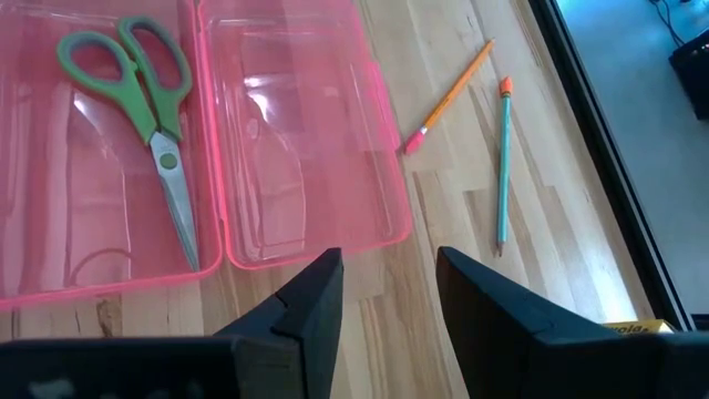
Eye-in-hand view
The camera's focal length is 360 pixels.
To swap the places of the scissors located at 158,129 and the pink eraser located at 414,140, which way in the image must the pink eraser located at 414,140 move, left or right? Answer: Left.
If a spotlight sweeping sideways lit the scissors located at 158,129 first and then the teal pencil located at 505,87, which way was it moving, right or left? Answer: Right.
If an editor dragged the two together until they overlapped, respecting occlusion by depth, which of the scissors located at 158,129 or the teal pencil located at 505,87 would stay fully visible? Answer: The scissors.
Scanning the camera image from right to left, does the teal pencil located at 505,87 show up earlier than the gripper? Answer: Yes.
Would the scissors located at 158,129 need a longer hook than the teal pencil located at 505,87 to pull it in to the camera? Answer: No.
